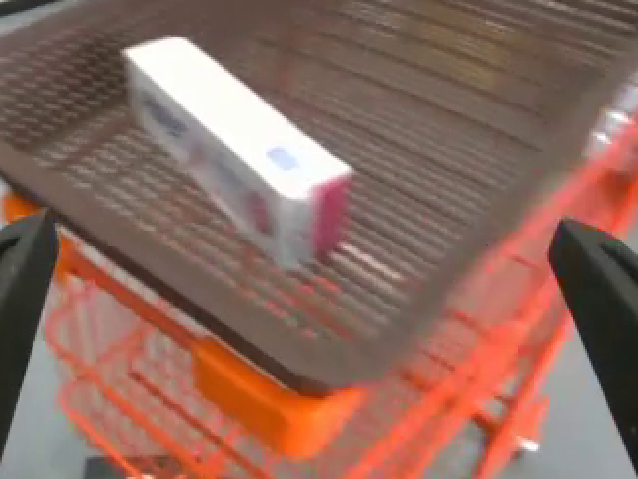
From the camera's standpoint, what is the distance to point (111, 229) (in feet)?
0.97

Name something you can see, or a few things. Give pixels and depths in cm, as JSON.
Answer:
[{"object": "basket", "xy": [501, 77], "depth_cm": 51.8}]

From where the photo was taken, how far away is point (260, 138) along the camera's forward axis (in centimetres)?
38.3

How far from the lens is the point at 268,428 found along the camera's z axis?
315mm

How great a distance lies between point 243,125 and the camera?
0.39 metres

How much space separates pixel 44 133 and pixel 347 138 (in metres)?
0.22

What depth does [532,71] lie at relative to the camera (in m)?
0.53

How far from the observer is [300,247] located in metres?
0.38

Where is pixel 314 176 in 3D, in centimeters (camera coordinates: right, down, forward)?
(-0.4, -3.5, 35.9)

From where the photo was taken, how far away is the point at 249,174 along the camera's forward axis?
0.37m

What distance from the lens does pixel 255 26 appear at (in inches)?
22.78

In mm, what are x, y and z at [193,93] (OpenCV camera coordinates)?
(-82, -95, 416)

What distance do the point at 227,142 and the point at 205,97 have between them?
48 mm

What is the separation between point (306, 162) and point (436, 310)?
133 millimetres
